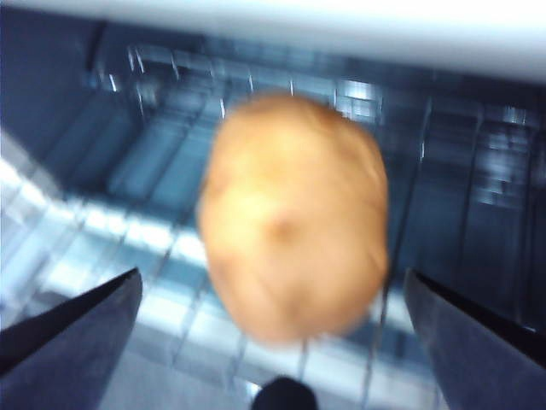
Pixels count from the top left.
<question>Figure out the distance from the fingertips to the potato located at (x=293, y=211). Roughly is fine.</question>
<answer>3 centimeters</answer>
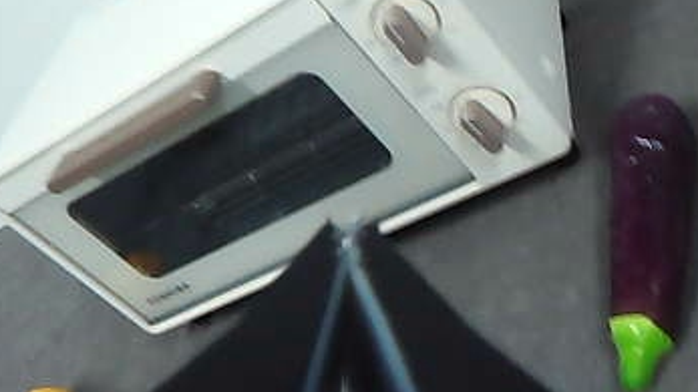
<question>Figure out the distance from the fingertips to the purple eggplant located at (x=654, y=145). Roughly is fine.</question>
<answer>38 centimeters</answer>
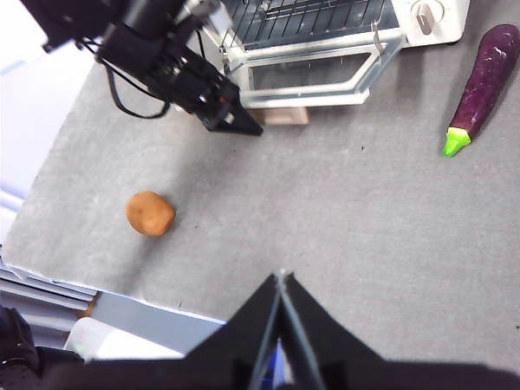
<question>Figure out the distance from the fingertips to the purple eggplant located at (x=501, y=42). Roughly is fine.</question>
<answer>44 centimeters</answer>
